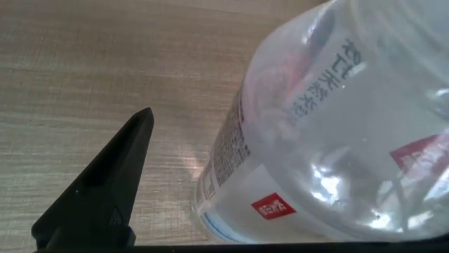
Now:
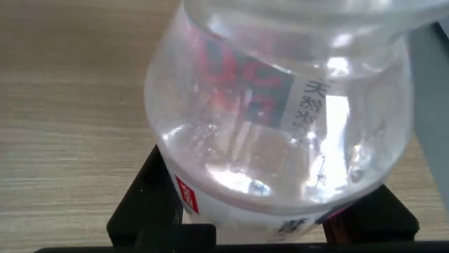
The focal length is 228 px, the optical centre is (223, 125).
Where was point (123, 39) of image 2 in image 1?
[91, 24]
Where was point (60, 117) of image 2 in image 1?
[8, 105]
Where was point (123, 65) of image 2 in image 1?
[89, 50]
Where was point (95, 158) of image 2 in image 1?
[48, 152]
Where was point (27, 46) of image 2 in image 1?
out of view
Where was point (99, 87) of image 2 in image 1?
[60, 73]
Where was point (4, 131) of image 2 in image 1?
out of view
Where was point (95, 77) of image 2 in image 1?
[55, 62]
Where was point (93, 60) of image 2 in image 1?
[55, 43]
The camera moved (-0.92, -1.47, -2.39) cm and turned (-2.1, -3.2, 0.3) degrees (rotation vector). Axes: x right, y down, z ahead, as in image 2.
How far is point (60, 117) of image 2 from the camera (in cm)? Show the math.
Same point in image 1: (8, 105)
Lens distortion: small
With the camera's turn undone = (8, 105) rotated by (2.1, 3.2, -0.3) degrees = (30, 99)
Parallax in x = 30 − 60 = -30 px
Pixels from centre = 30 − 223 = -193 px
Depth = (focal length × move right − pixels from centre × move ahead) ÷ parallax = (228 × (-0.92) − (-193) × (-2.39)) ÷ (-30) = (-209.76 − 461.27) ÷ (-30) = -671.03 ÷ (-30) = 22.4 cm
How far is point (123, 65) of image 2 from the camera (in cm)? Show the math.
Same point in image 1: (89, 50)
Lens distortion: small
With the camera's turn undone = (89, 50) rotated by (2.1, 3.2, -0.3) degrees = (104, 44)
Parallax in y = 44 − 65 = -21 px
Pixels from centre = 44 − 125 = -81 px
Depth = (focal length × move down − pixels from centre × move ahead) ÷ parallax = (228 × (-1.47) − (-81) × (-2.39)) ÷ (-21) = (-335.16 − 193.59) ÷ (-21) = -528.75 ÷ (-21) = 25.2 cm
